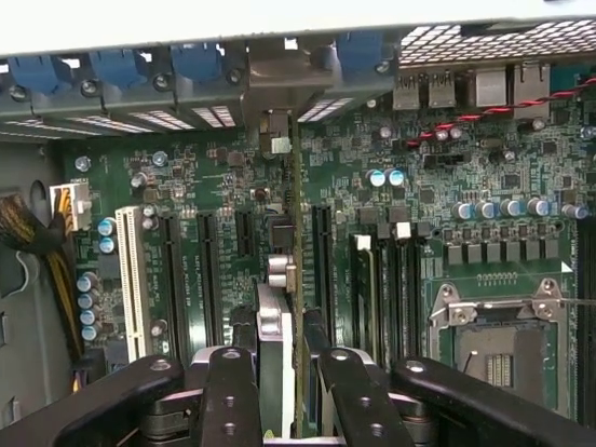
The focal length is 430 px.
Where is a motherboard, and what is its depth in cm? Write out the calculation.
Pixel: (434, 225)
Opposite edges: (75, 242), (581, 242)
Apparent span = 581 - 75 = 506 px
Real span ≈ 27.6 cm
Depth = focal length * real span / apparent span = 430 * 27.6 / 506 = 23.5 cm
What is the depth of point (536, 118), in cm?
21.1
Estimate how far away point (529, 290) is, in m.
0.231
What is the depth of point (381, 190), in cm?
22.7
